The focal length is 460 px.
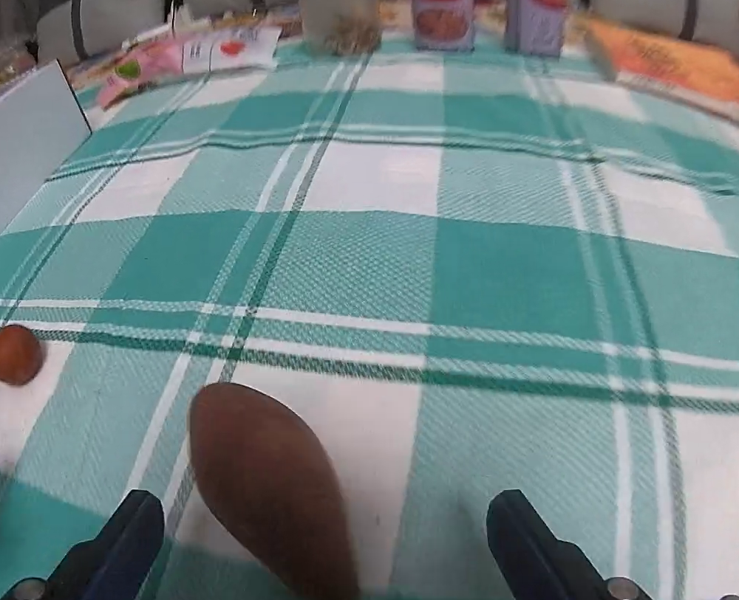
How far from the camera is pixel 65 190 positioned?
316 mm

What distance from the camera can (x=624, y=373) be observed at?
6.37 inches

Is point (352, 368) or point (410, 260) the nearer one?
point (352, 368)

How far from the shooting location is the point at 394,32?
1.600 ft

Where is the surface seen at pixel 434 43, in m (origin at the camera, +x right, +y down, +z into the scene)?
(0.071, -0.266, 0.414)

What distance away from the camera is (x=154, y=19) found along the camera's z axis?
110.6cm

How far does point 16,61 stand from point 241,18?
84.4 centimetres

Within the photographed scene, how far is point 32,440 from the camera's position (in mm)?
159

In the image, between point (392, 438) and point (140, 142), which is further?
point (140, 142)

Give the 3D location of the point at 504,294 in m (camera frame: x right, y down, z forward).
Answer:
(0.059, -0.004, 0.193)

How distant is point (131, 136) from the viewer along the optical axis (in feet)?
1.201

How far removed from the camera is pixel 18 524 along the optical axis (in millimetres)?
131

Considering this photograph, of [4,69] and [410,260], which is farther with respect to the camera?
[4,69]

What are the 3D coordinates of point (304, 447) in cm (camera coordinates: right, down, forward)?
(-1.8, 4.1, 12.0)

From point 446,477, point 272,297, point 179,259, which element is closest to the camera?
point 446,477

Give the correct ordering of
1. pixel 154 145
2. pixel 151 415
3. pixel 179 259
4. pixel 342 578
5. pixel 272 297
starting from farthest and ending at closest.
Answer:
1. pixel 154 145
2. pixel 179 259
3. pixel 272 297
4. pixel 151 415
5. pixel 342 578

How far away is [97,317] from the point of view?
206mm

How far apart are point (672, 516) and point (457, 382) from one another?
0.097m

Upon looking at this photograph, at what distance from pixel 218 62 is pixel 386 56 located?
7.04 inches

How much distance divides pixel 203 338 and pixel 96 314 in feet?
0.241

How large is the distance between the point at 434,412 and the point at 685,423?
0.104 metres

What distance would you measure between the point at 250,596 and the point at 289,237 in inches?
6.65

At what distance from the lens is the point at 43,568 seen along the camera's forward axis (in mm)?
118
